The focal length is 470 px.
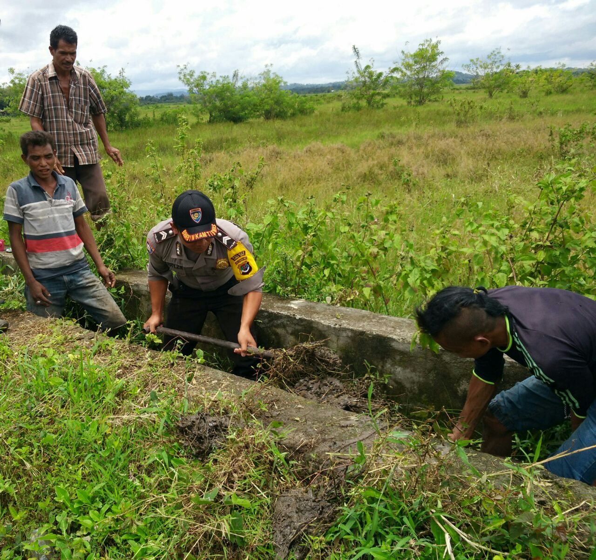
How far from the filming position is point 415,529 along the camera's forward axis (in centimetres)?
159

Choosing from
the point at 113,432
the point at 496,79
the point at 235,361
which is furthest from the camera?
the point at 496,79

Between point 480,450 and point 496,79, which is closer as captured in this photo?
point 480,450

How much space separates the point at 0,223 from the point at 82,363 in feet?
11.3

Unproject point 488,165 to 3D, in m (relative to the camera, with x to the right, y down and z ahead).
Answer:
(2.97, -1.79, 7.38)

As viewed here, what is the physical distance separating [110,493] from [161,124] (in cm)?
1587

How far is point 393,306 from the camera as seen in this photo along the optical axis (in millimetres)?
3445

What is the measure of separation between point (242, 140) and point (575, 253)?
10.1 metres

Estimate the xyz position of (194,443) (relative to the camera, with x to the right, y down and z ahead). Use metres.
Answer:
(-0.44, 0.70, 2.03)

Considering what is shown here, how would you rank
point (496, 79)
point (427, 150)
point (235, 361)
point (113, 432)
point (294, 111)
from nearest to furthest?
point (113, 432)
point (235, 361)
point (427, 150)
point (294, 111)
point (496, 79)

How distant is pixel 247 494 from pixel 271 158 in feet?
26.4

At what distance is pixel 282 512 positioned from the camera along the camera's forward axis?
67.3 inches

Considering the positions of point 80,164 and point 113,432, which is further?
point 80,164

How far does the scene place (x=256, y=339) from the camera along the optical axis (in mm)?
3178

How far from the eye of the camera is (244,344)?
277 centimetres

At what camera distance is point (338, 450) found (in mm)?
1902

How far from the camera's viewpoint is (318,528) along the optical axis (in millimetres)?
1644

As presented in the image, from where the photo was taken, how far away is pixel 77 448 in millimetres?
2059

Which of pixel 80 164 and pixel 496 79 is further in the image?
pixel 496 79

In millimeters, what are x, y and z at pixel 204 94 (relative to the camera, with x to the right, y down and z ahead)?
(-3380, -6684, 17062)

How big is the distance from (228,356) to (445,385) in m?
1.47

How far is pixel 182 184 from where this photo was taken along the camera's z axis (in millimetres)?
5582

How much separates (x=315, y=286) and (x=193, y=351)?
101cm
